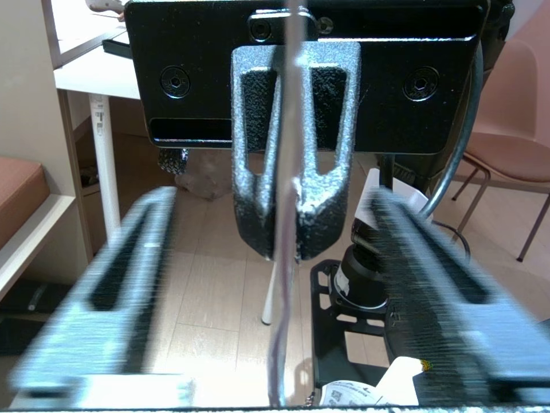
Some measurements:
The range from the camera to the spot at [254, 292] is 4.1 ft.
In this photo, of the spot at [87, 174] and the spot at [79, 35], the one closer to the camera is the spot at [79, 35].
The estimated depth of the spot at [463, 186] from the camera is 7.0 ft.
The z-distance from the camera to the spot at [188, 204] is 5.1 ft.
